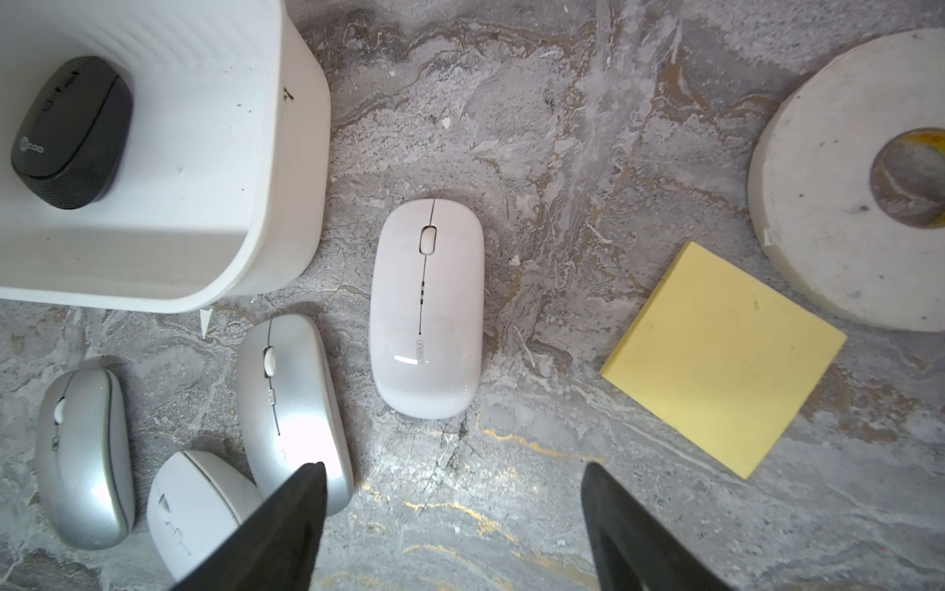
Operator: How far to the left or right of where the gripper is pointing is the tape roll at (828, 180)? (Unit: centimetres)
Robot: 17.0 centimetres right, more or less.
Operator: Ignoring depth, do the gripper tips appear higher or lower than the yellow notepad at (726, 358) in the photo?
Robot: In the photo, the gripper tips appear lower than the yellow notepad at (726, 358).
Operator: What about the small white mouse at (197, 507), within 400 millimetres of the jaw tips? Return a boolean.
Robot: true
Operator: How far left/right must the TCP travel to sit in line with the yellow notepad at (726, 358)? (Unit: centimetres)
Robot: It's 12.8 centimetres right.
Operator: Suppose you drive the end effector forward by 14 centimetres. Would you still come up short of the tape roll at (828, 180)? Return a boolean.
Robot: false
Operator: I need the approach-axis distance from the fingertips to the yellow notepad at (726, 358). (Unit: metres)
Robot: Roughly 0.066 metres ahead of the tips.
